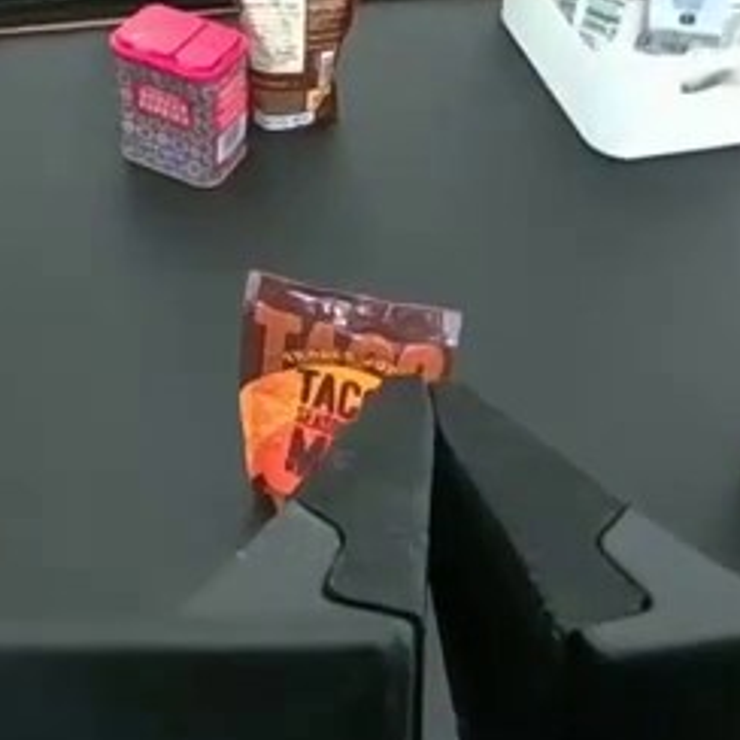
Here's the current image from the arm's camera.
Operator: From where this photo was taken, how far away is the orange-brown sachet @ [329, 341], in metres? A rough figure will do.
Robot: about 0.36 m
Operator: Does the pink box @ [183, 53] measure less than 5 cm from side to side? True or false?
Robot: false
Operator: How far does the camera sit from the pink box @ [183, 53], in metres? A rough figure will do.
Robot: about 0.52 m
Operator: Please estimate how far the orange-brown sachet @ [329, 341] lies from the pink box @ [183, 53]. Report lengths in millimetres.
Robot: about 222 mm
